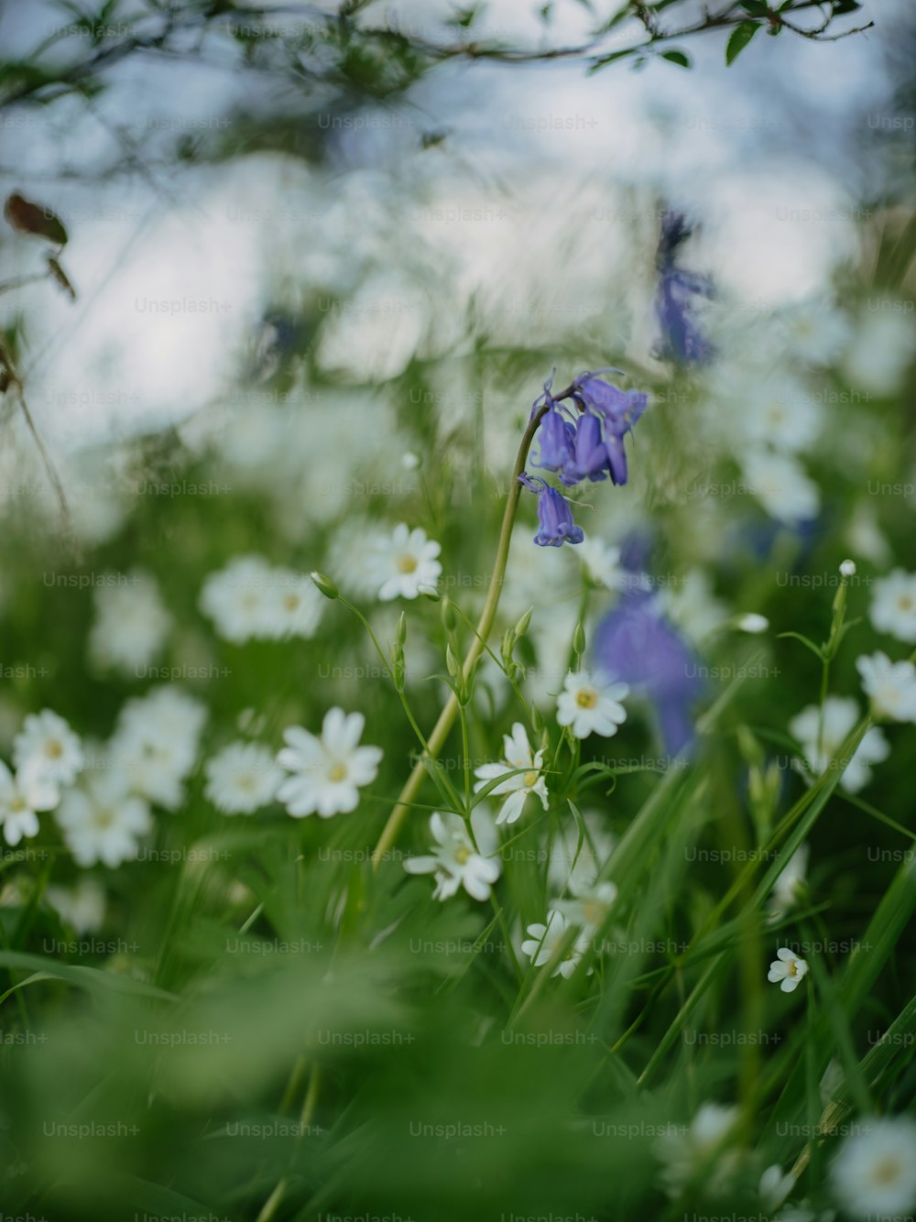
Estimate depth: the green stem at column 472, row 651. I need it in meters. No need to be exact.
The green stem at column 472, row 651 sits about 0.28 m away.
